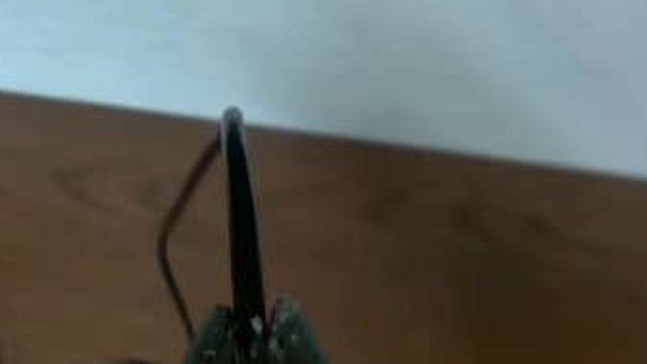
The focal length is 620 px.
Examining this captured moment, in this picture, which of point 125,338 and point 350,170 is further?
point 350,170

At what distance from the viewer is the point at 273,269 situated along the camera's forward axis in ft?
2.047

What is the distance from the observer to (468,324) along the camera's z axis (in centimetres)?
61.9

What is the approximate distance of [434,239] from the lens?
663 mm

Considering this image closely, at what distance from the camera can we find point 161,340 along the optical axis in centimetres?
57.4

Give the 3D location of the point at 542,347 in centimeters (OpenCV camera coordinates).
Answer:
(20.0, 15.2, 61.5)

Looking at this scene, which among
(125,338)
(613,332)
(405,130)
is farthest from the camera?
(405,130)

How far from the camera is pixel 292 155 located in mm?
698

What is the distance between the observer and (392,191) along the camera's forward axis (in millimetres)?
686

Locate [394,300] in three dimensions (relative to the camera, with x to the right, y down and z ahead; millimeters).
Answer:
(66, 113, 622)

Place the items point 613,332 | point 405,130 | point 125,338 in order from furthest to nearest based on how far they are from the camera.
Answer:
1. point 405,130
2. point 613,332
3. point 125,338

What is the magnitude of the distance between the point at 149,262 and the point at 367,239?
223 millimetres

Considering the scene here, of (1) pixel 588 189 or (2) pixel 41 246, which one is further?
(1) pixel 588 189

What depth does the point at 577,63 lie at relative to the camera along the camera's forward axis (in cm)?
59.9

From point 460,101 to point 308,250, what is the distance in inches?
8.58

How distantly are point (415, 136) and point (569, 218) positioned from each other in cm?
18.0

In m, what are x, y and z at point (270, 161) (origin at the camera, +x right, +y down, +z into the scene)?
(-0.061, -0.024, 0.690)

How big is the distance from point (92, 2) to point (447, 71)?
0.353 meters

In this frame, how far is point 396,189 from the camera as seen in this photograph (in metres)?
0.688

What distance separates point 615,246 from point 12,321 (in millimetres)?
605

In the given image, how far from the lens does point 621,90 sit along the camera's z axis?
0.624 m

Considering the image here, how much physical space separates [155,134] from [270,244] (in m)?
0.189

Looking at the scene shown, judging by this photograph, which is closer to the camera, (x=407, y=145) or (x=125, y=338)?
(x=125, y=338)
